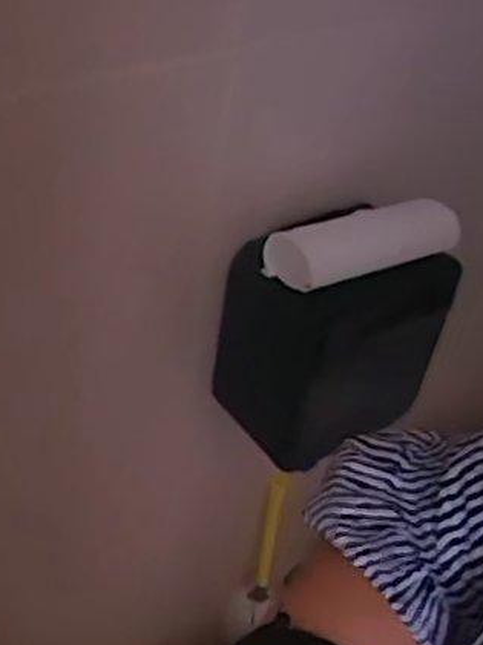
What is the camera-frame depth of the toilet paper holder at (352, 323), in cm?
92.1
